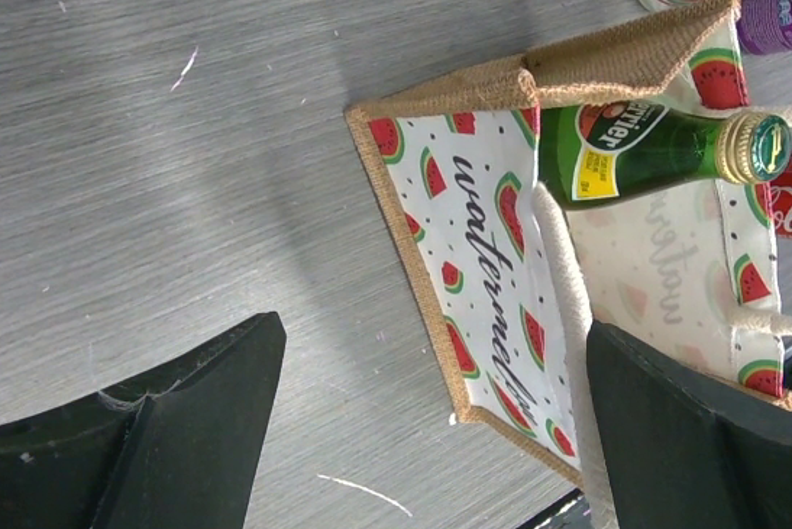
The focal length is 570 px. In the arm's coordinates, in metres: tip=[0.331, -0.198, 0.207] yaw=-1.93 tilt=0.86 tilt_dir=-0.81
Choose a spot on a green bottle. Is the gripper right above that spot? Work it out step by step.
Green bottle: at (610, 152)
Spot straight below the gripper: (281, 251)
Offset right in the image ~ 0.138 m
Offset up in the image ~ 0.055 m
Image right, in the arm's axes = (cos(yaw), sin(yaw)) = (cos(-1.93), sin(-1.93)) = (-0.352, -0.936)
Image up, in the arm's axes = (-sin(yaw), cos(yaw)) = (0.936, -0.352)
Move = offset right * image right + offset up * image up = 0.138 * (-0.352, -0.936) + 0.055 * (0.936, -0.352) = (0.003, -0.149) m
Target = tip + move = (0.331, -0.198) + (0.003, -0.149) = (0.334, -0.347) m
Distance to move = sqrt(0.003**2 + (-0.149)**2) = 0.149 m
Lined up (within 0.02 m)? 0.149 >= 0.02, so no
